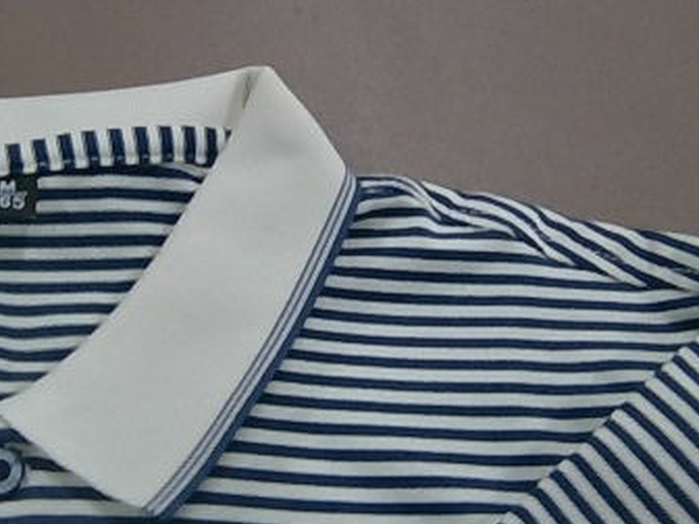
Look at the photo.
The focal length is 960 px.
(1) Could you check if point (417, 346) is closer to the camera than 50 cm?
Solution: yes
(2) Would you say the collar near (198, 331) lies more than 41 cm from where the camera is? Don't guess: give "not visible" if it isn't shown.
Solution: no
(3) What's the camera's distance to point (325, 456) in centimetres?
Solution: About 23.6 cm from the camera.
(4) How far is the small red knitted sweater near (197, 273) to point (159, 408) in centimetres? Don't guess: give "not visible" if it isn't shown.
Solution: not visible
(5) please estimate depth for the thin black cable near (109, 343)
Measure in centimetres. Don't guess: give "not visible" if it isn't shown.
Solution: not visible
